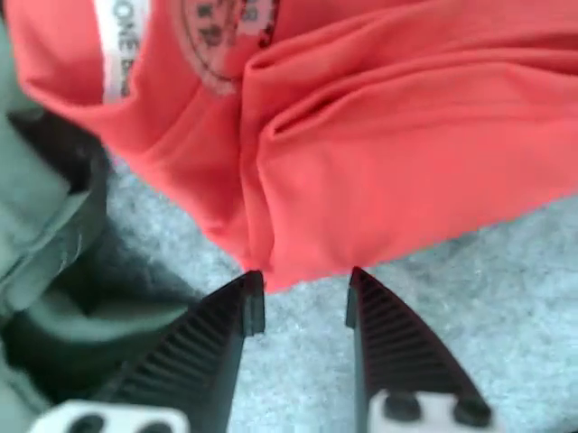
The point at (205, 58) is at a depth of 8.4 cm.
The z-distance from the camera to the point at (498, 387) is 21.6 cm.
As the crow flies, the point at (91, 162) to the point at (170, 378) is 6.3 cm.
